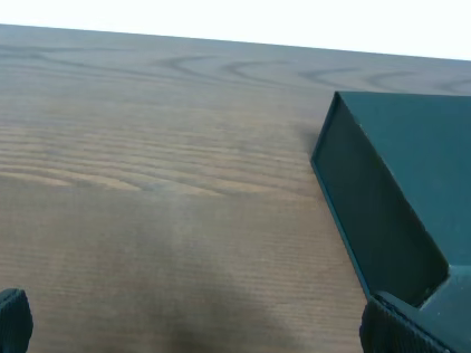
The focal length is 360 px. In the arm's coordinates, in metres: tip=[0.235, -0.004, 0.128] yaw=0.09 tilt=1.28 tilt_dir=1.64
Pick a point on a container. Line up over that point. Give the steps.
Container: at (459, 193)
Going straight down, the gripper lands: below the image
Error right in the image ≈ 0.171 m
Error up in the image ≈ 0.114 m
Image right, in the arm's axes = (cos(yaw), sin(yaw)) = (cos(0.09), sin(0.09)) = (0.996, 0.090)
Image up, in the arm's axes = (-sin(yaw), cos(yaw)) = (-0.090, 0.996)
Move = error right × image right + error up × image up = 0.171 × (0.996, 0.090) + 0.114 × (-0.090, 0.996) = (0.160, 0.129) m
Goal = tip + move = (0.235, -0.004) + (0.160, 0.129) = (0.395, 0.125) m
Length of the move = √(0.160² + 0.129²) = 0.206 m
Lined up before the move (within 0.02 m)? 0.206 ≥ 0.02, so no
